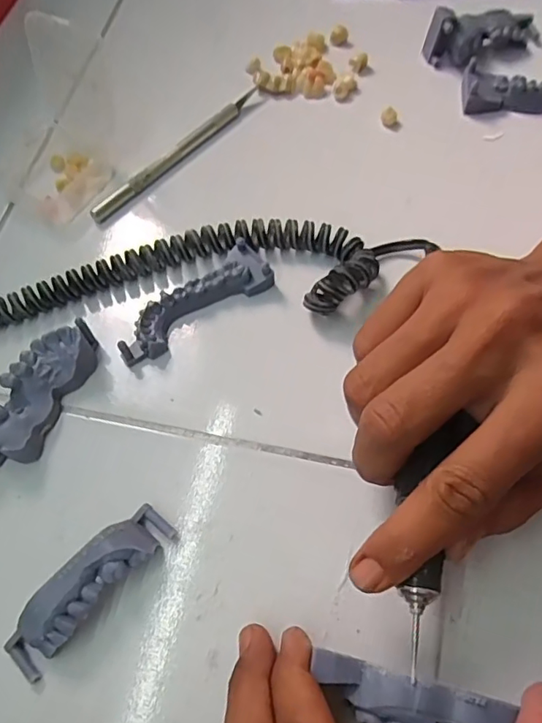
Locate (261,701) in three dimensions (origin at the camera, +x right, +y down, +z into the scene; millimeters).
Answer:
(-3, 117, 176)

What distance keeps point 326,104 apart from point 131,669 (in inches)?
13.43

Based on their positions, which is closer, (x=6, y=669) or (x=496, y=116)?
(x=6, y=669)

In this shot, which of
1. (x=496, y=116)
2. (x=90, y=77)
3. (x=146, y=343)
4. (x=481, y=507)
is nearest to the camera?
(x=481, y=507)

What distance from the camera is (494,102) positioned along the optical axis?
0.348 metres

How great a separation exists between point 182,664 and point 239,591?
3.7cm

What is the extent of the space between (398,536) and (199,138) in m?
0.272

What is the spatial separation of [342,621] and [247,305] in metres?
0.164

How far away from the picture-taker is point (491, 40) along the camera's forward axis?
0.368 m

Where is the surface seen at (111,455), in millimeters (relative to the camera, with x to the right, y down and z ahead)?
(-78, 46, 260)

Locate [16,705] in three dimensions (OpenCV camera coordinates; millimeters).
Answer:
(-105, 141, 208)

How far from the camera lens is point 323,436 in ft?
0.839

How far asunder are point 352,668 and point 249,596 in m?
0.055

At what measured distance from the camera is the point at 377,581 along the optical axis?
0.623 ft

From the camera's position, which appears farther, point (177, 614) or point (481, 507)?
point (177, 614)

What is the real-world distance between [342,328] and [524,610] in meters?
0.153

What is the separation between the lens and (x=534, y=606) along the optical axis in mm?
214

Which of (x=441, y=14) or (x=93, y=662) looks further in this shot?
(x=441, y=14)

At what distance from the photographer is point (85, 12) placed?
502 mm

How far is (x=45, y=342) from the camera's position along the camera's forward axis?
0.269 m

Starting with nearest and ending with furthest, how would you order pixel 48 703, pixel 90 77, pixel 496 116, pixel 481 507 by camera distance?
pixel 481 507
pixel 48 703
pixel 90 77
pixel 496 116

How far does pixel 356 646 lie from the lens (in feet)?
0.689

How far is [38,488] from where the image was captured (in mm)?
253
